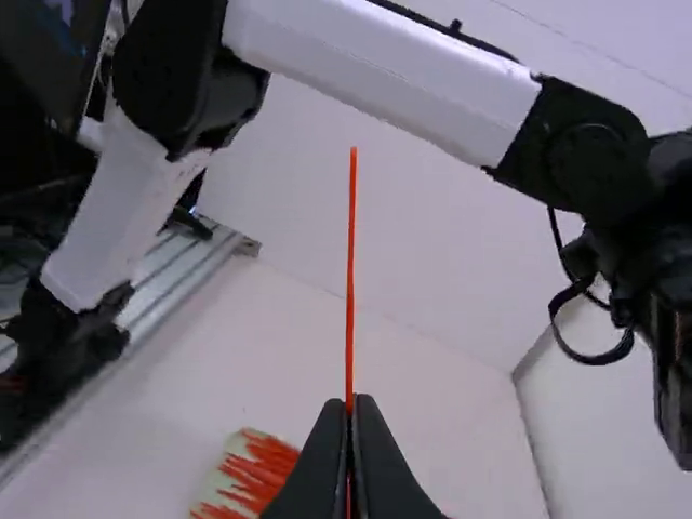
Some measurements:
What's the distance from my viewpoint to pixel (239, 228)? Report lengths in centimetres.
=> 89.0 centimetres
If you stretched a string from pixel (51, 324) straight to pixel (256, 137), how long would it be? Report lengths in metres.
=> 0.527 metres
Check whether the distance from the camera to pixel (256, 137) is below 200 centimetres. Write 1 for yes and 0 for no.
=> 1
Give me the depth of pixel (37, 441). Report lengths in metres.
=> 0.435 metres
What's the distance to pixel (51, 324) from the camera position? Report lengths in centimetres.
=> 37.6 centimetres
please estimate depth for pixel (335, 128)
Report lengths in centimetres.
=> 77.2 centimetres
